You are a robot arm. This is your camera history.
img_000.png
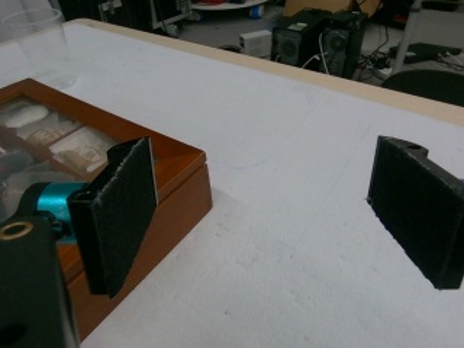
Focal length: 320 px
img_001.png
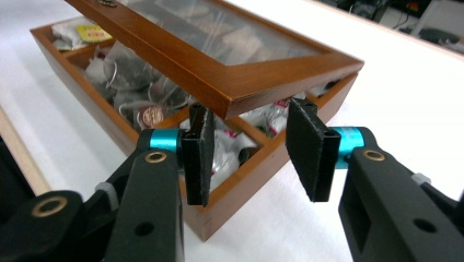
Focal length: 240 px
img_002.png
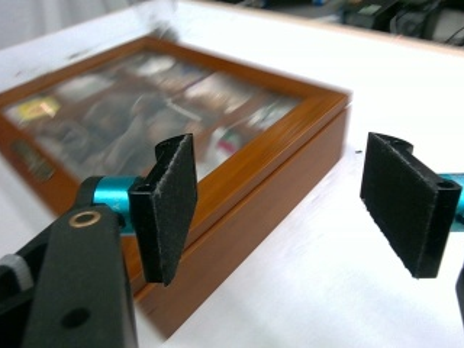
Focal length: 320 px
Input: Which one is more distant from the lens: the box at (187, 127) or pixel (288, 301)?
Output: The box at (187, 127)
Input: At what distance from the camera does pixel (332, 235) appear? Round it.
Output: 21 cm
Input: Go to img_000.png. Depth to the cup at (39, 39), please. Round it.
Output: 41 cm
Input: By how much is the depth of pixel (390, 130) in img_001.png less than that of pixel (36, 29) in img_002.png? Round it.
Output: 137 cm
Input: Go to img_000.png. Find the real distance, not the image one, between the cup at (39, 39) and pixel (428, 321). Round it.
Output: 51 cm
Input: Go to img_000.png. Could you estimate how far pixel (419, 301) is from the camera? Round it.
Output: 21 cm
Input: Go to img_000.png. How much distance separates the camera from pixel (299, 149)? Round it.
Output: 33 cm
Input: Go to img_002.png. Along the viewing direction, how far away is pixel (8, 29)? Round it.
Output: 155 cm
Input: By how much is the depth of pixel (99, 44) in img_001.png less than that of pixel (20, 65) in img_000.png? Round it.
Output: 31 cm
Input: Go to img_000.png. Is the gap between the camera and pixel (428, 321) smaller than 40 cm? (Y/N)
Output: Y
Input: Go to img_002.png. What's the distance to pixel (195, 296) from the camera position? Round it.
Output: 18 cm
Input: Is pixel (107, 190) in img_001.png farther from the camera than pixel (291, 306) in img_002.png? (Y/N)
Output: N
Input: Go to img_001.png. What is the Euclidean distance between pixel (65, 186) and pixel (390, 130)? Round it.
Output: 31 cm
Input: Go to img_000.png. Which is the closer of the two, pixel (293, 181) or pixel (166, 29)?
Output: Pixel (293, 181)
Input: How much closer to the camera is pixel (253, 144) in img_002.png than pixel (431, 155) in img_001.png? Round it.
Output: 3 cm
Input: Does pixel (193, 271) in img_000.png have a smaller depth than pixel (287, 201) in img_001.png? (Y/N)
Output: N
